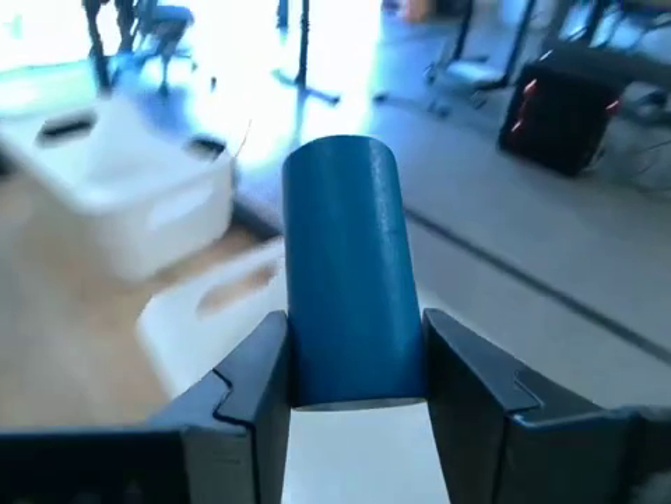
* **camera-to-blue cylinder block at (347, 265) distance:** 10 cm
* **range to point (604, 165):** 262 cm
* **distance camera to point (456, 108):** 321 cm
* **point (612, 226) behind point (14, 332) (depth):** 185 cm
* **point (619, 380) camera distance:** 145 cm
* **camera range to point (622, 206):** 232 cm
